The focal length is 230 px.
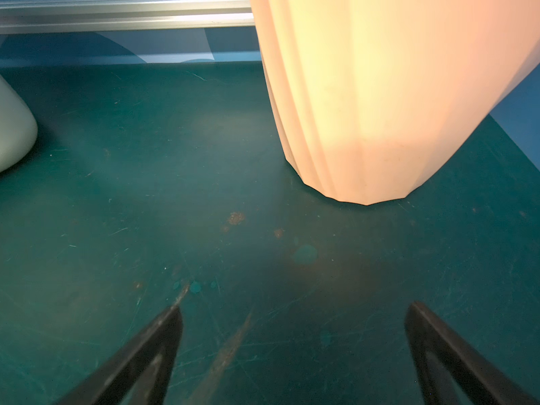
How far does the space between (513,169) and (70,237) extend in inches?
16.44

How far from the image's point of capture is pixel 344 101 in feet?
0.37

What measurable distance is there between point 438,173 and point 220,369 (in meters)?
0.24

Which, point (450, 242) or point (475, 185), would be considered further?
point (475, 185)

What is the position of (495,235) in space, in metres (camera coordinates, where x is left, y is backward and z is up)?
(-0.184, -0.173, -0.025)

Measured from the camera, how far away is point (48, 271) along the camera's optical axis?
0.20 meters

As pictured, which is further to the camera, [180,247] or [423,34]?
[180,247]

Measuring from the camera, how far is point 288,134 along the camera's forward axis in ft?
0.57

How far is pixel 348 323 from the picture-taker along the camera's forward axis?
0.15m

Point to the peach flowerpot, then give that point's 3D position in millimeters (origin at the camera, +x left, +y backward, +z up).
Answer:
(380, 105), at (-56, -108, 46)

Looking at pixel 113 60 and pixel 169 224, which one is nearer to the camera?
pixel 169 224

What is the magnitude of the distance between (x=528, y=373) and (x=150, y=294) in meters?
0.25

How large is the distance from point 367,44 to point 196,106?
0.27 m

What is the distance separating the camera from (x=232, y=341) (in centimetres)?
15.6

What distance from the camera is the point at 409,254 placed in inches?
6.81

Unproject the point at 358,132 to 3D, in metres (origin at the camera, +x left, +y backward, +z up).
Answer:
(-0.052, -0.126, 0.038)

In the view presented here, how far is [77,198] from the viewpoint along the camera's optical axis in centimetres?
23.5

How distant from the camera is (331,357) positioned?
0.475 feet
